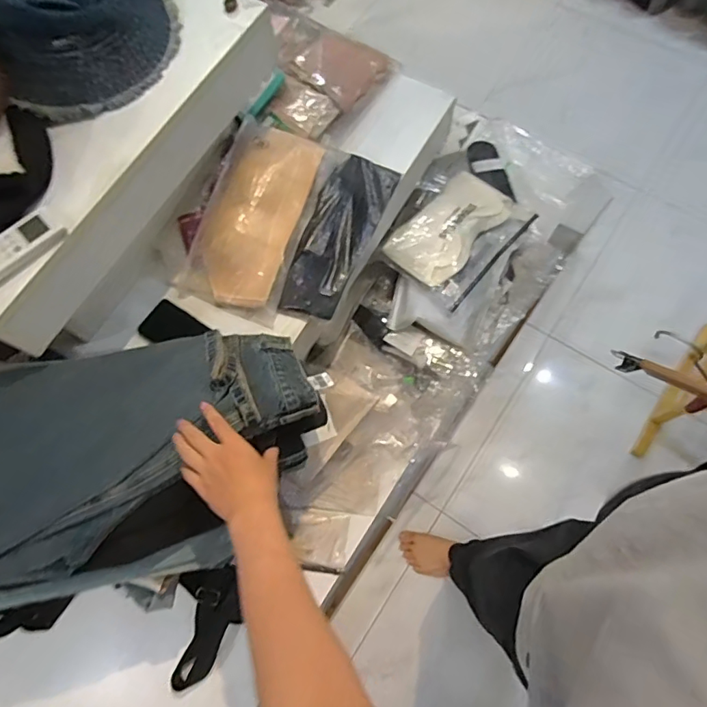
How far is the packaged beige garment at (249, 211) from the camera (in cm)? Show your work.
Opposite edges: (292, 133), (218, 307)
Actual size ≈ 34.7 cm
Apparent size = √((292 − 218)² + (307 − 133)²) = 189 px
Focal length ≈ 510 px
Depth = focal length × actual size ÷ apparent size = 510 × 34.7 ÷ 189 = 93.6 cm
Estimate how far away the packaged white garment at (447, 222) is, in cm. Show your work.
Opposite edges: (487, 184), (407, 273)
Actual size ≈ 26.5 cm
Apparent size = √((487 − 407)² + (273 − 184)²) = 120 px
Depth = focal length × actual size ÷ apparent size = 510 × 26.5 ÷ 120 = 112.6 cm
